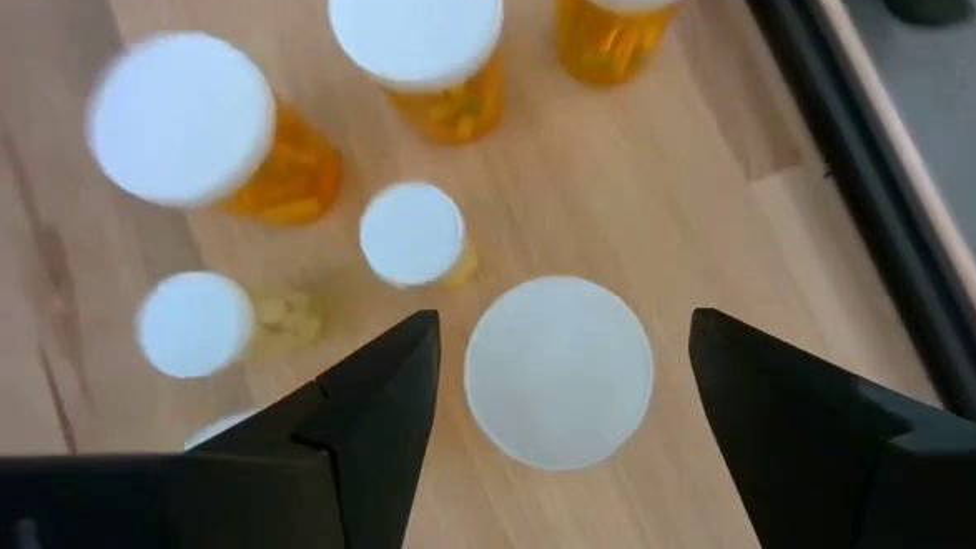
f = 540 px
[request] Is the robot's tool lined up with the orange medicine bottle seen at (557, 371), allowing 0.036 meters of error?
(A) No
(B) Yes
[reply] B
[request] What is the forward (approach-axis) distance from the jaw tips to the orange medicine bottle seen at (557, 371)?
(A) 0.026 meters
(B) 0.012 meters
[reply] B
